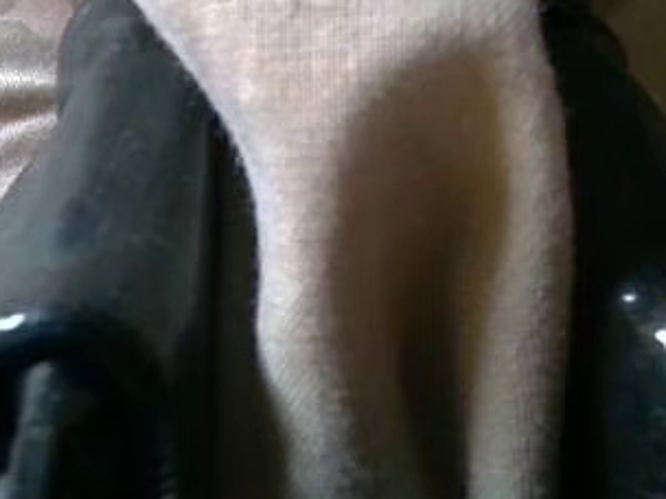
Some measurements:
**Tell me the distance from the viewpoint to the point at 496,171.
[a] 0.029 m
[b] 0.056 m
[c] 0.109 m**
b

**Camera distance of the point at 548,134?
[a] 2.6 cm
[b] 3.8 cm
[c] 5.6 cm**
c

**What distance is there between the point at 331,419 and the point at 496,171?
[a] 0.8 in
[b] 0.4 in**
a

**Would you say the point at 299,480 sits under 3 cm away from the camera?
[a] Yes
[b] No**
b

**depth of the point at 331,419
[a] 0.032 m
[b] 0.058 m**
b

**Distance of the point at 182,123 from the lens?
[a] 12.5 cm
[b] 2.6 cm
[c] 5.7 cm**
c

